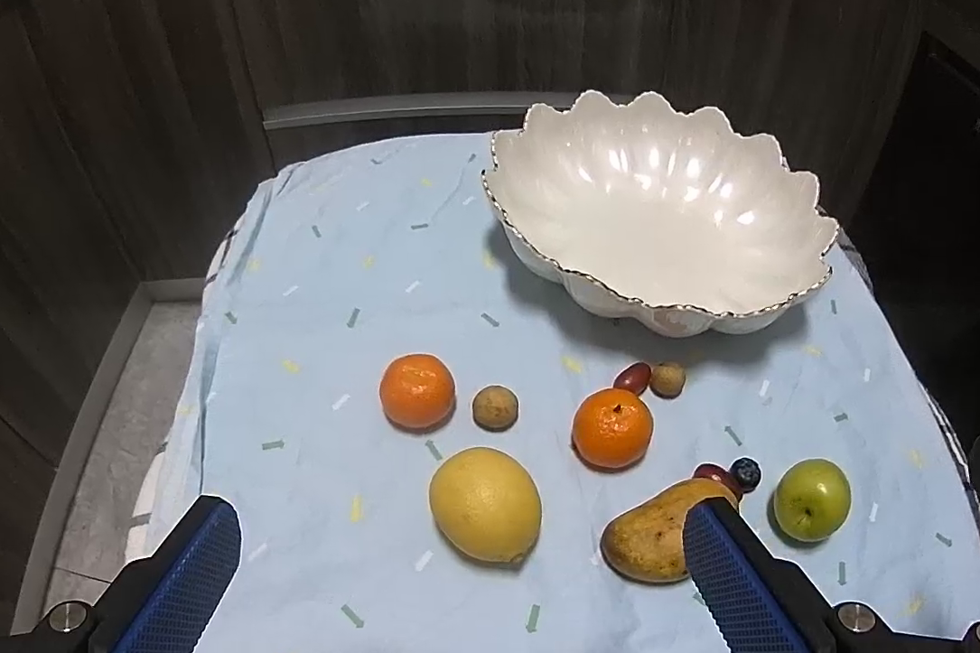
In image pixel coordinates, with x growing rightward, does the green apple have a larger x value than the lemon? yes
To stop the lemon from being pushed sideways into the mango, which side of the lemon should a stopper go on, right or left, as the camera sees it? right
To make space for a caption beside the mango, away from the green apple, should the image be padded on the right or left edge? left
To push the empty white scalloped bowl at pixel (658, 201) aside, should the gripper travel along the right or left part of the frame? right
